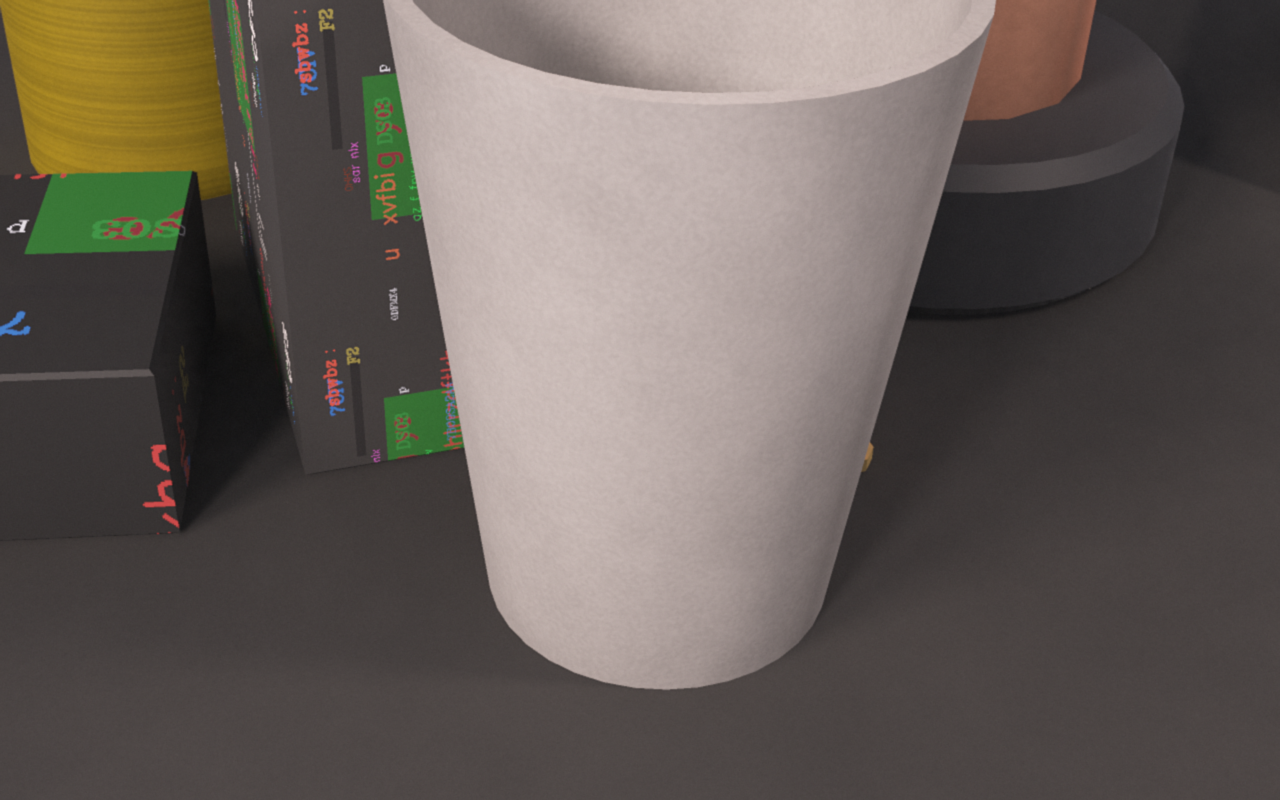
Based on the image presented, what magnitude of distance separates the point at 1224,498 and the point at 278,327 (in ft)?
0.570

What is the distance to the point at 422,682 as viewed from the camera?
0.264m

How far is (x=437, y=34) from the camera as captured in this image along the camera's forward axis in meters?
0.206

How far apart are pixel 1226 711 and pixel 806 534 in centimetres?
7.3

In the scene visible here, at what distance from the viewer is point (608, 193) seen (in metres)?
0.203

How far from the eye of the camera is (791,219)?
207 millimetres

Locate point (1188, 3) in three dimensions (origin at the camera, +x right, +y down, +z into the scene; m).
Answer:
(0.160, -0.115, 0.496)

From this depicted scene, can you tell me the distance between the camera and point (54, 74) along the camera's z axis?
367 mm

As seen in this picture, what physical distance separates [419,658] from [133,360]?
0.217 feet

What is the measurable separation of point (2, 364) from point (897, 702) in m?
0.151

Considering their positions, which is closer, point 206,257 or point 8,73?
point 206,257

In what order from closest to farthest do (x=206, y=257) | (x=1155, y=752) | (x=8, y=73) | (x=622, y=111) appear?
(x=622, y=111) → (x=1155, y=752) → (x=206, y=257) → (x=8, y=73)

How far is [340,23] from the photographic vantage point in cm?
25.8

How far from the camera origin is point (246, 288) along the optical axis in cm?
35.5

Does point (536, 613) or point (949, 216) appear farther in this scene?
point (949, 216)

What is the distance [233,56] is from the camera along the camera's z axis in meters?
0.306

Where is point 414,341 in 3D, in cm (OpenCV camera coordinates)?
(-3.9, -1.0, 29.5)
